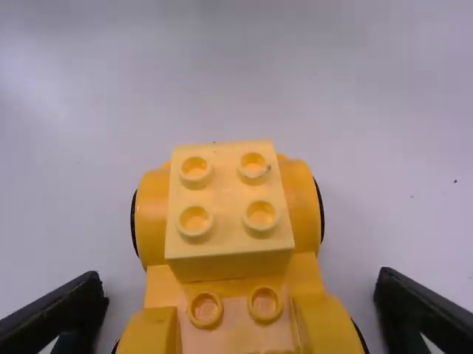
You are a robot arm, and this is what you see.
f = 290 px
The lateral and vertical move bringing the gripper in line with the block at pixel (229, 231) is 3 millimetres to the left and 29 millimetres up.
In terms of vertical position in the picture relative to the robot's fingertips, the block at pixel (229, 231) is further up.
